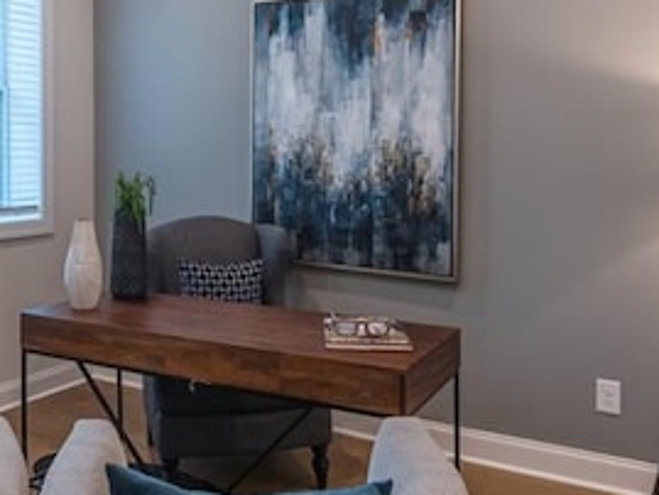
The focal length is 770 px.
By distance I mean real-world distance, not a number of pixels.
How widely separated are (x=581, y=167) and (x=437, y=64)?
712mm

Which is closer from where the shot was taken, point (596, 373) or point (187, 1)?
point (596, 373)

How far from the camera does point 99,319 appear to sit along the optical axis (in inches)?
104

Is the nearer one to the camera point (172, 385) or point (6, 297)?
point (172, 385)

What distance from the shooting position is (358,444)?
12.1 ft

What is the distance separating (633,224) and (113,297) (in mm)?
2000

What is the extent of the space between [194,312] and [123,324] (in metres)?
0.31

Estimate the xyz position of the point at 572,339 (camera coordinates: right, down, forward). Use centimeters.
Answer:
(93, 35, 331)

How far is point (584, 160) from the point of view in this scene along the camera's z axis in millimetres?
3200

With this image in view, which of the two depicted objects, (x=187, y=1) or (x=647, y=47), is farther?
(x=187, y=1)

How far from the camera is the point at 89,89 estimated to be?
4267mm

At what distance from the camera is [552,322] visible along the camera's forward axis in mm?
3331

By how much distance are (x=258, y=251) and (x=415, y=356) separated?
1395mm

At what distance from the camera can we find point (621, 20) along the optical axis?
3.09 metres

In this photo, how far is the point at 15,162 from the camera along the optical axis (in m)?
3.92

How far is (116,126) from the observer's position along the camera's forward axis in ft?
14.0

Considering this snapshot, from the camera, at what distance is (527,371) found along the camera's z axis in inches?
134

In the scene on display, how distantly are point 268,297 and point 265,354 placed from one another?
3.86 feet

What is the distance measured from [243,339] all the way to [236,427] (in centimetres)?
64

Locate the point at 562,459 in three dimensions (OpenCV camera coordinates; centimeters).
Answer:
(90, 83, 337)

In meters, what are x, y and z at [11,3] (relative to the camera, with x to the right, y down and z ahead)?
(-1.67, -1.27, 3.76)
